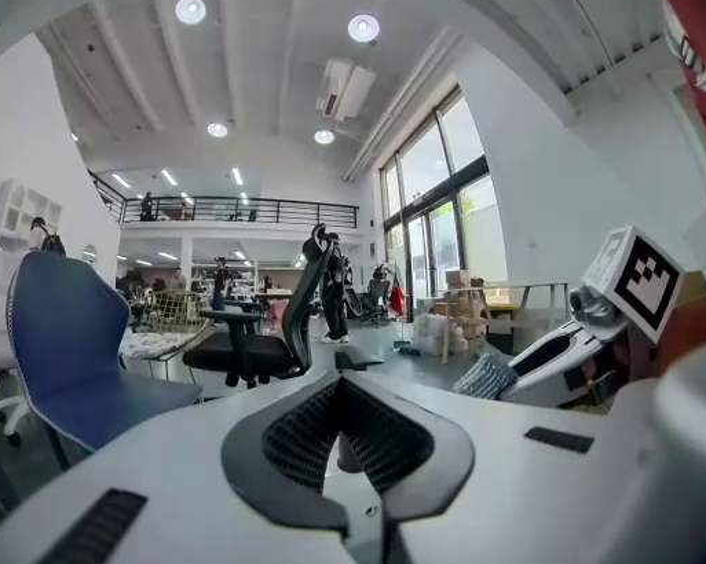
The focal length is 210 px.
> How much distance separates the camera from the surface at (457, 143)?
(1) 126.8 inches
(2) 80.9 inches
(1) 126.8 inches
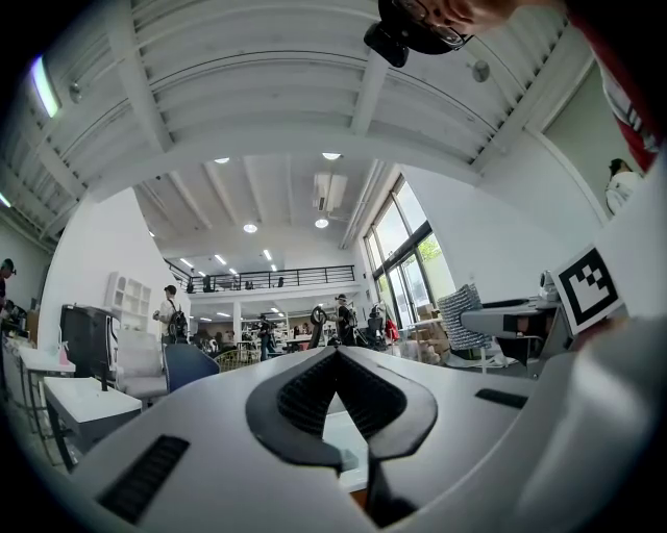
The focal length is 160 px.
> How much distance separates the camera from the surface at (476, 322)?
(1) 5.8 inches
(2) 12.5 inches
(1) 5.8 inches
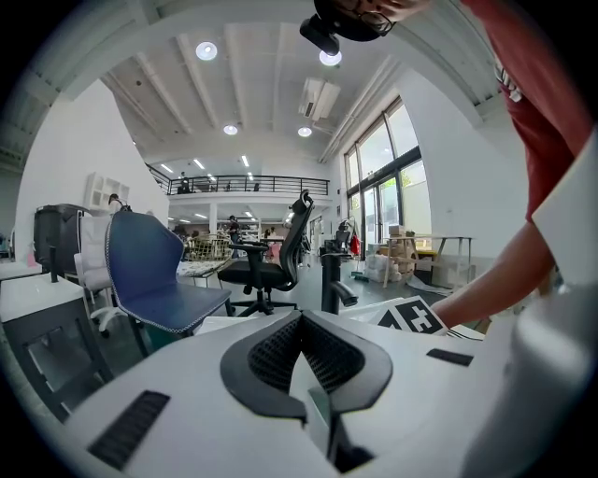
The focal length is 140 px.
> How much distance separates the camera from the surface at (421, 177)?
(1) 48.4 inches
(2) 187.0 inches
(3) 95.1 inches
(3) 95.1 inches
